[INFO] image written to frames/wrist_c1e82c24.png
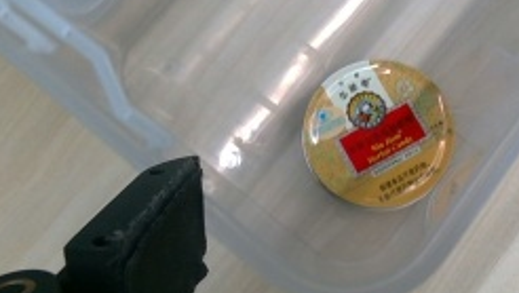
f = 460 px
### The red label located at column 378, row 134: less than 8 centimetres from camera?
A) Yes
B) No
B) No

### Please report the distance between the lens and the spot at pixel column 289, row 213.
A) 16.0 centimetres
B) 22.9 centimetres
B) 22.9 centimetres

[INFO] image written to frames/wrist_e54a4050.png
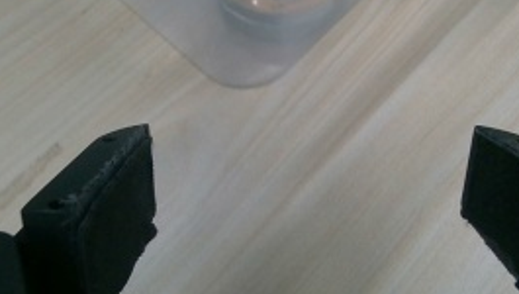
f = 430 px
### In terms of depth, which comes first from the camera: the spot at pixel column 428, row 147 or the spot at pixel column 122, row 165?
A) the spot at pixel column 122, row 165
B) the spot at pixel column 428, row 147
A) the spot at pixel column 122, row 165

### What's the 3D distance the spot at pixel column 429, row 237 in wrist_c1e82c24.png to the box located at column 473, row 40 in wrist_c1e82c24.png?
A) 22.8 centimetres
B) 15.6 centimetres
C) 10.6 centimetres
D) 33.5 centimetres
C) 10.6 centimetres

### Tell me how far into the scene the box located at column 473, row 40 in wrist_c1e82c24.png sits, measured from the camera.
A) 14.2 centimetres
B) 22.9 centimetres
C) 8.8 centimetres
B) 22.9 centimetres

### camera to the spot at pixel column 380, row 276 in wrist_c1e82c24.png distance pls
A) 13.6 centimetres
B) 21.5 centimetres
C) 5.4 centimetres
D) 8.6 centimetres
B) 21.5 centimetres

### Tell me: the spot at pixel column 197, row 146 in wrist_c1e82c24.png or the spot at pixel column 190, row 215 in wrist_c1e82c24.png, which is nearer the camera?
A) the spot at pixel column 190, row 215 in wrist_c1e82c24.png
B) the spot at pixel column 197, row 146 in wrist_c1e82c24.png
A) the spot at pixel column 190, row 215 in wrist_c1e82c24.png

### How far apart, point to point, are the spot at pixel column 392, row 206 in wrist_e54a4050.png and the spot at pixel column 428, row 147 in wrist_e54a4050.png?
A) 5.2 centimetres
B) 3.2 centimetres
B) 3.2 centimetres

